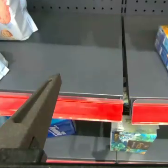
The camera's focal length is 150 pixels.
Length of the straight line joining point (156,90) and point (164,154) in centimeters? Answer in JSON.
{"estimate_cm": 44.1}
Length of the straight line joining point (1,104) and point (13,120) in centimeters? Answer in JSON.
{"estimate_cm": 22.6}
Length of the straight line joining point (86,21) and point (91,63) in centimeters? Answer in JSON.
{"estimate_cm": 16.9}
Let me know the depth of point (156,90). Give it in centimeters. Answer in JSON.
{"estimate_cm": 24.9}
